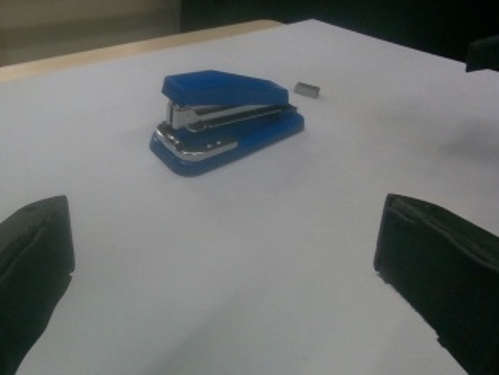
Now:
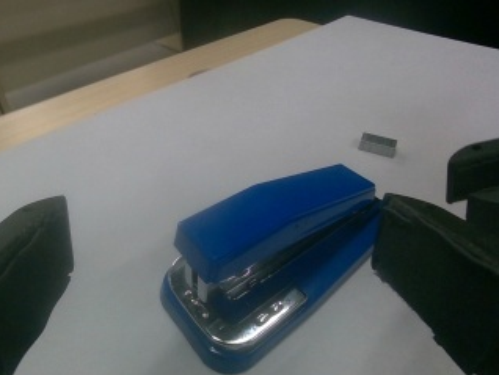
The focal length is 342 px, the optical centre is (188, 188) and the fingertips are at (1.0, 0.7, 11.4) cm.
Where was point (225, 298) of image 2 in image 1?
[187, 132]
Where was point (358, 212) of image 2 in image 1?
[276, 108]
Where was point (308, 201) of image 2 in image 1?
[240, 83]
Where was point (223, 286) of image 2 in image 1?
[187, 125]
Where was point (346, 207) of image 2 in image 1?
[266, 97]
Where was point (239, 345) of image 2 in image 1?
[192, 158]
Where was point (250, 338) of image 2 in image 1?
[200, 154]
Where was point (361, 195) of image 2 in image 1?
[277, 93]
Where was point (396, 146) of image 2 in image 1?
[319, 91]
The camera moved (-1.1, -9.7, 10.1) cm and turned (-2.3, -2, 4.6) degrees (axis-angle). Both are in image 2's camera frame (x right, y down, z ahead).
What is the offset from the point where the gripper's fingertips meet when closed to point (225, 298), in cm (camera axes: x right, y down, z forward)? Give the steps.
Same point in image 1: (187, 132)
Lens distortion: small
With the camera's turn undone = (187, 132) rotated by (2.3, 2, -4.6) degrees = (194, 118)
Shift in y = 118 - 298 = -180 px
Pixels from centre = 118 - 188 = -70 px
Depth = (focal length * move down - pixels from centre * move ahead) / shift = (342 * (-9.7) - (-70) * 10.1) / (-180) = (-3317.4 - (-707)) / (-180) = -2610.4 / (-180) = 14.5 cm
Right of the camera = (x - centre x) * depth / focal length = (225 - 188) * 14.5 / 342 = 1.6 cm
Down from the camera = (y - centre y) * depth / focal length = (298 - 188) * 14.5 / 342 = 4.7 cm
From the fingertips = (right, down, depth) - fingertips = (1.6, 4.7, 14.5) - (1.0, 0.7, 11.4) = (0.6, 4.0, 3.1) cm
Between the fingers? no
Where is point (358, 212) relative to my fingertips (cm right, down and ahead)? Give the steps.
Same point in image 1: (276, 108)
Lens distortion: small
With the camera's turn undone = (276, 108) rotated by (2.3, 2, -4.6) degrees = (282, 85)
Shift in y = 85 - 212 = -127 px
Pixels from centre = 85 - 188 = -103 px
Depth = (focal length * move down - pixels from centre * move ahead) / shift = (342 * (-9.7) - (-103) * 10.1) / (-127) = (-3317.4 - (-1040.3)) / (-127) = -2277.1 / (-127) = 17.9 cm
Right of the camera = (x - centre x) * depth / focal length = (358 - 188) * 17.9 / 342 = 8.9 cm
Down from the camera = (y - centre y) * depth / focal length = (212 - 188) * 17.9 / 342 = 1.3 cm
From the fingertips = (right, down, depth) - fingertips = (8.9, 1.3, 17.9) - (1.0, 0.7, 11.4) = (7.9, 0.6, 6.5) cm
Between the fingers? no
